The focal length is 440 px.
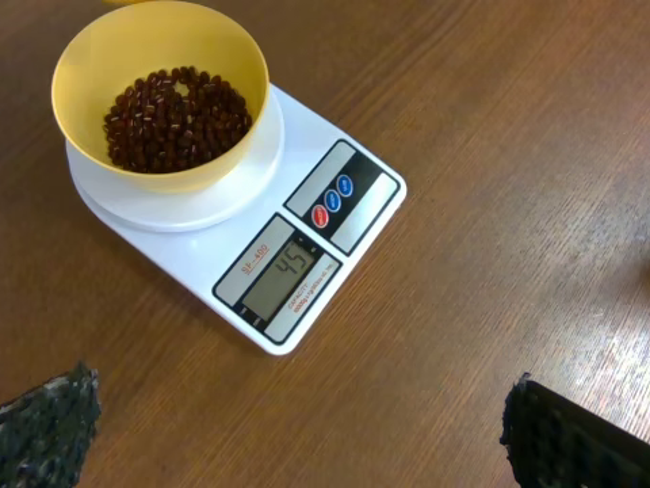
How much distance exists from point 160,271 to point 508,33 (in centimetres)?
35.7

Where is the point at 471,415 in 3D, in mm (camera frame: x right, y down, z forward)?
(94, 110, 283)

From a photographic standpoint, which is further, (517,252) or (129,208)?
(517,252)

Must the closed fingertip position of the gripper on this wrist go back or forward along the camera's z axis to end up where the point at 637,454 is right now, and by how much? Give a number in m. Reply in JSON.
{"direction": "back", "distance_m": 0.029}

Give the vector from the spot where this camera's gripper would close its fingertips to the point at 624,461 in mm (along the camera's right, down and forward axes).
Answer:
(49, -2, -29)

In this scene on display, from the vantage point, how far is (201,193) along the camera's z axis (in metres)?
0.274

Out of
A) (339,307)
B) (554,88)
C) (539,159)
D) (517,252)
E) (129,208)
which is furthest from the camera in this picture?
(554,88)

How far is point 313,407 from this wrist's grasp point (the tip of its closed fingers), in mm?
193

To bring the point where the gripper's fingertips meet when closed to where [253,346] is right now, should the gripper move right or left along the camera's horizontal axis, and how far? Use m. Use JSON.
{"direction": "left", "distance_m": 0.042}

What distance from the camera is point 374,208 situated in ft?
1.005

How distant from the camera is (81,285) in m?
0.285

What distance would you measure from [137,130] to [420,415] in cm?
25.6

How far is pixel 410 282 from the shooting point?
30.9 cm

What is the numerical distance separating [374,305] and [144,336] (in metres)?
0.153

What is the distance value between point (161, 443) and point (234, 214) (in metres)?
0.146

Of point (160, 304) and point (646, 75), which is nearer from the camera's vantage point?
point (160, 304)

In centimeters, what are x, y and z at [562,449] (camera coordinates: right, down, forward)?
(4.3, 3.7, 8.1)

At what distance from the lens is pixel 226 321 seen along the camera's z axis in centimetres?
28.7

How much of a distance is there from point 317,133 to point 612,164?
240 millimetres

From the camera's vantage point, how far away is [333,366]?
285 mm

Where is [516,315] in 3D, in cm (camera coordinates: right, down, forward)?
(13.2, 4.9, 30.9)

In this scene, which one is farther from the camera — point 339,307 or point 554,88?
point 554,88

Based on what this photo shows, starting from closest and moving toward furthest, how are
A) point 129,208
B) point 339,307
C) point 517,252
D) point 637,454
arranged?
point 637,454, point 129,208, point 339,307, point 517,252

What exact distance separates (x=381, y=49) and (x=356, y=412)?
0.289 m

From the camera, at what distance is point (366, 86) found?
0.360 metres

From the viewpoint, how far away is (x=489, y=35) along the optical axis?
1.281 ft

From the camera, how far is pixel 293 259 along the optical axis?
0.286 metres
